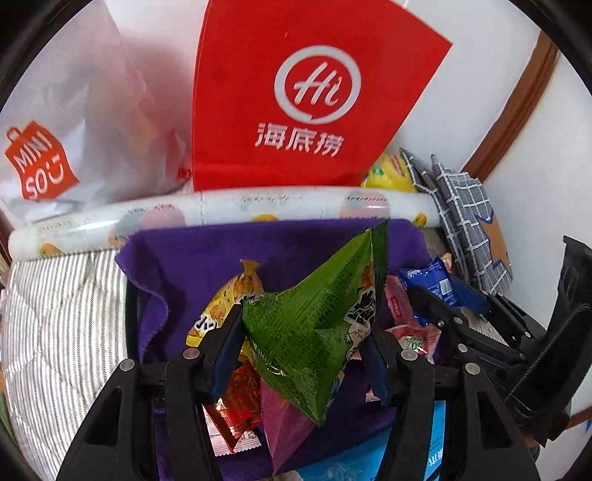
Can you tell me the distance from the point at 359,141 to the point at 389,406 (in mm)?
253

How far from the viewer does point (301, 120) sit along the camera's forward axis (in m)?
0.199

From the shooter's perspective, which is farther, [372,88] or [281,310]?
[372,88]

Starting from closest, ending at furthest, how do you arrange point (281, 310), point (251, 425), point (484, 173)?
1. point (281, 310)
2. point (251, 425)
3. point (484, 173)

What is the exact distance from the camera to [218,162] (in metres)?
0.218

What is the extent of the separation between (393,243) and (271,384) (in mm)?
240

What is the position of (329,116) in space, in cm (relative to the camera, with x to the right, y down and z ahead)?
(3.0, -13.7, 19.9)

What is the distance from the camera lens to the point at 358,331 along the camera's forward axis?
85mm

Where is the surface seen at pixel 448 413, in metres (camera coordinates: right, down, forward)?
(0.054, 0.058, 0.054)

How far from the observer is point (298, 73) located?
0.155 m

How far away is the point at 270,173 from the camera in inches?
9.72

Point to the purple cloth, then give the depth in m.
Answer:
(207,259), 0.198 m

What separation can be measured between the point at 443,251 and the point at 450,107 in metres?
0.318

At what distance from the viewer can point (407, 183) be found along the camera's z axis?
14.17 inches

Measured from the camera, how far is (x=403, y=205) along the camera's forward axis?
29.8 cm

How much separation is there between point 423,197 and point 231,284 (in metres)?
0.329

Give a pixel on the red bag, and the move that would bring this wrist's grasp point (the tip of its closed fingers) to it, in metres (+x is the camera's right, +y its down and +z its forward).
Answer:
(307,96), offset (0.007, -0.180, 0.047)

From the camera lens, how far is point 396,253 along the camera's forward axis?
0.281 m

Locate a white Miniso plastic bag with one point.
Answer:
(73, 122)

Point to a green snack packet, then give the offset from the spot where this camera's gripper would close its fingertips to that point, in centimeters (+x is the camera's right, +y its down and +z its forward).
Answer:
(318, 326), offset (0.7, -0.8, -5.1)

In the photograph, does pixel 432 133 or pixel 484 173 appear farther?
pixel 484 173
